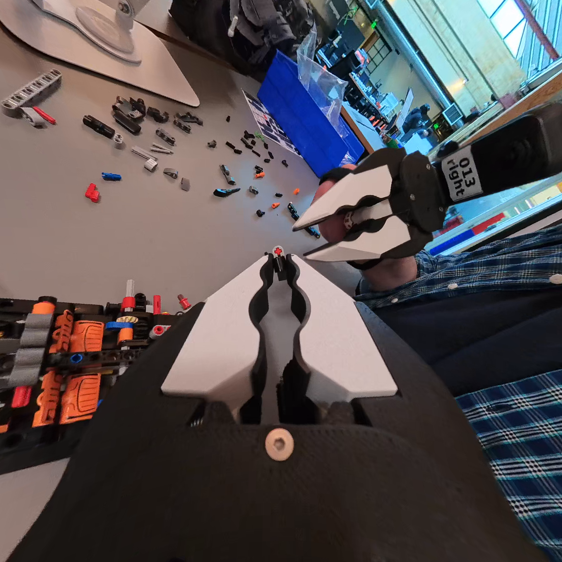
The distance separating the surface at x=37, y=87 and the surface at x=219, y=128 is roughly 24 cm.
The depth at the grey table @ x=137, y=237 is 22 cm.
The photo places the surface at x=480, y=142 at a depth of 18 cm.
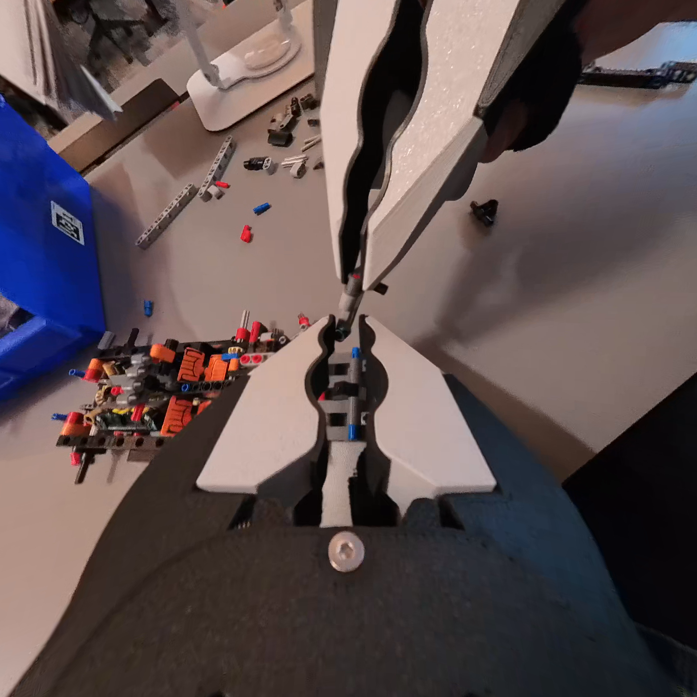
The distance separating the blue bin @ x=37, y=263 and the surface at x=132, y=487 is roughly 28 cm.
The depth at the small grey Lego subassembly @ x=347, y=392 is 17 cm.
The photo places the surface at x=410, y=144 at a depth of 9 cm.
